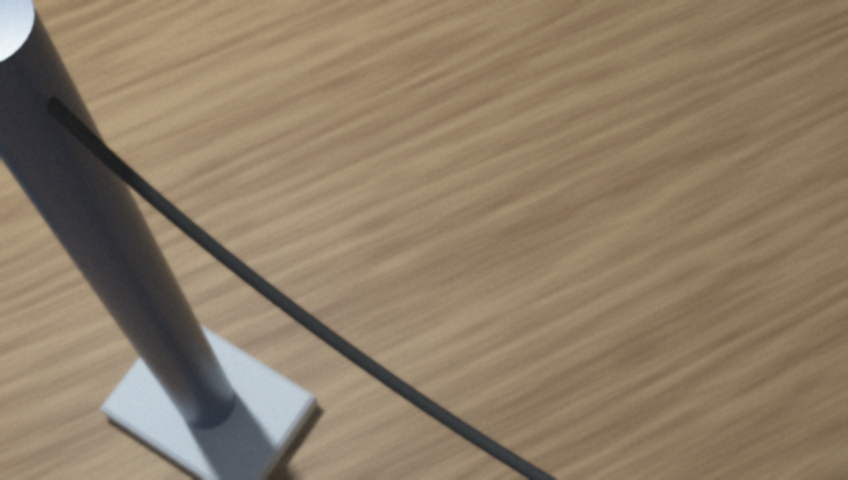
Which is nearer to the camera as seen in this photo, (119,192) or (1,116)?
(1,116)

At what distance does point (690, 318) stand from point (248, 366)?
0.221m

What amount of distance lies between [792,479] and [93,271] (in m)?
0.344

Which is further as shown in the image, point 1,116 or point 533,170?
point 533,170

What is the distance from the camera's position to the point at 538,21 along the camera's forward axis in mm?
655

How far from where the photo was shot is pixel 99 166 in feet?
1.075

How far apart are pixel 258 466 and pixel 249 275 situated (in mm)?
237

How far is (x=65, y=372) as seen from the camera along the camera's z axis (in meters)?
0.569

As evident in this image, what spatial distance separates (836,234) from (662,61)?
13.5 cm

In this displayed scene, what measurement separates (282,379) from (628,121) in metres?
0.235

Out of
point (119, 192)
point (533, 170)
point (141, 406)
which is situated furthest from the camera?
point (533, 170)

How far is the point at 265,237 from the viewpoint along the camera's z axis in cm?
59.9

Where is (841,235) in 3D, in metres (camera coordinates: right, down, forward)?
(0.217, -0.002, 0.596)

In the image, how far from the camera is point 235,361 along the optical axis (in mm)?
554

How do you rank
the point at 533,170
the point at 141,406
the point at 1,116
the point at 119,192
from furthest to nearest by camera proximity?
1. the point at 533,170
2. the point at 141,406
3. the point at 119,192
4. the point at 1,116

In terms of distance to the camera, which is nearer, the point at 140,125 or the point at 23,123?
the point at 23,123

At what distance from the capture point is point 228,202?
1.995 feet

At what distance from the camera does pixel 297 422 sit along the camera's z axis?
0.543 metres

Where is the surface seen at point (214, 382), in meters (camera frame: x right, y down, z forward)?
(-0.091, 0.062, 0.501)

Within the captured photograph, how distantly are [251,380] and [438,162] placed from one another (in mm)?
157

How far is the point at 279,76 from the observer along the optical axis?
0.641 metres

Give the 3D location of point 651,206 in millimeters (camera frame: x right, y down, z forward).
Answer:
(120, -18, 605)

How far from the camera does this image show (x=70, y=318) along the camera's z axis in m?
0.581
